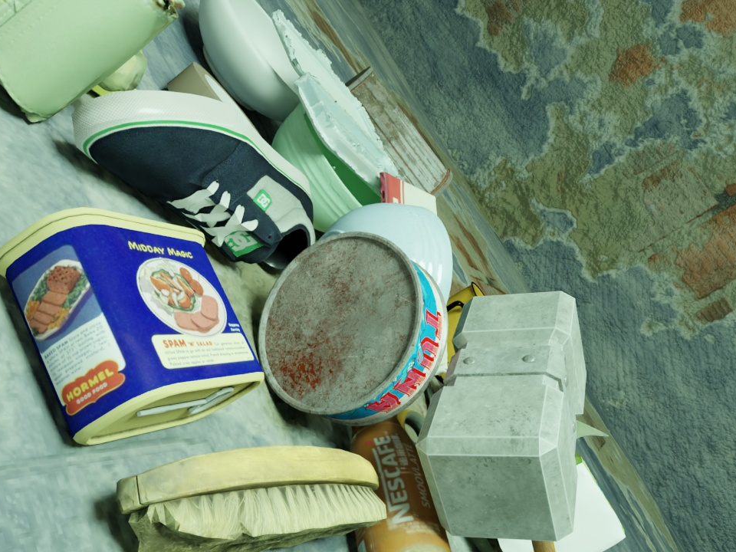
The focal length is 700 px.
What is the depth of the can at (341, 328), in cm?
49.4
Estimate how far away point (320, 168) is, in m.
0.70
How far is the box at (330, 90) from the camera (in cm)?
76.1
